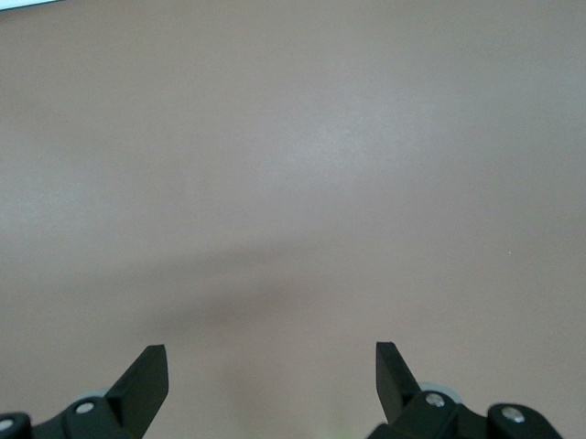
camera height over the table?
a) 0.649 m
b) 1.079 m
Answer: a
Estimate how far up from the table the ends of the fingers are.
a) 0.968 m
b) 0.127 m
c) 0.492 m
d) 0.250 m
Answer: c
